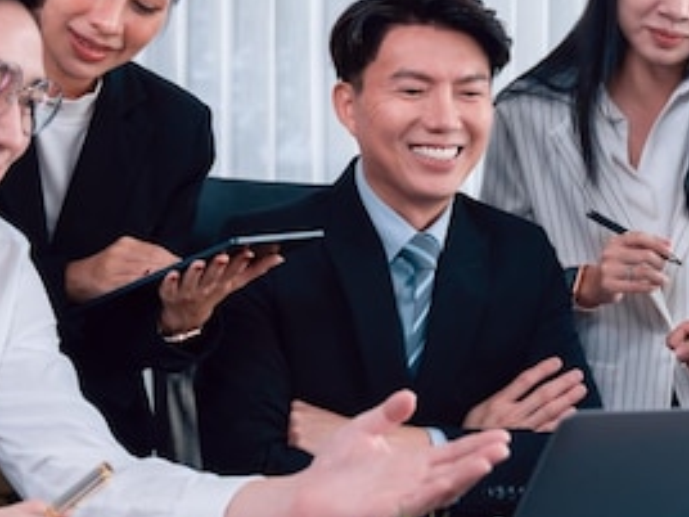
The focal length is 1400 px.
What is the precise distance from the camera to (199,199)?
2.19 meters

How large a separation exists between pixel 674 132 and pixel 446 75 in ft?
1.82

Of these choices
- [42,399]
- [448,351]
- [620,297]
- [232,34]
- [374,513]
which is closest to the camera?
[374,513]

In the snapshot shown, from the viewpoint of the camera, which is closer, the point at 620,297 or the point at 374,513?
the point at 374,513

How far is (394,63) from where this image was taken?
1982 millimetres

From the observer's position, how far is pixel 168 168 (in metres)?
2.13

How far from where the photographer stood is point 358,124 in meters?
2.03

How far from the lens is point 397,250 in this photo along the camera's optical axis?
1.96 m

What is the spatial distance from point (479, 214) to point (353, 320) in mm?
302

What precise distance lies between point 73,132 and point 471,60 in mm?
603

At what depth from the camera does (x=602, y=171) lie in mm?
2348

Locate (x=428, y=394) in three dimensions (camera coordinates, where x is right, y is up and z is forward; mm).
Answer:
(112, -183, 1883)

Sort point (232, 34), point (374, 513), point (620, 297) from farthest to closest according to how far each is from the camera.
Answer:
point (232, 34) → point (620, 297) → point (374, 513)

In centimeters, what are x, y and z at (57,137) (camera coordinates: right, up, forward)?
(-43, 18, 209)

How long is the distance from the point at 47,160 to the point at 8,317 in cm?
61

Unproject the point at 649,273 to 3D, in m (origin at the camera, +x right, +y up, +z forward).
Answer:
(0.46, -0.02, 2.10)

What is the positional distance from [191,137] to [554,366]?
27.0 inches

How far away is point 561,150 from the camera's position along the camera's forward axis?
7.73 ft

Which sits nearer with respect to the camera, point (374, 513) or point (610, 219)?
point (374, 513)

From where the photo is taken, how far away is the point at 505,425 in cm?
181

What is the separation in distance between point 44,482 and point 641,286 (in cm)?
102

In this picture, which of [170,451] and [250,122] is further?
[250,122]

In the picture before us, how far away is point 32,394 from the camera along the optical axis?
1.49 metres
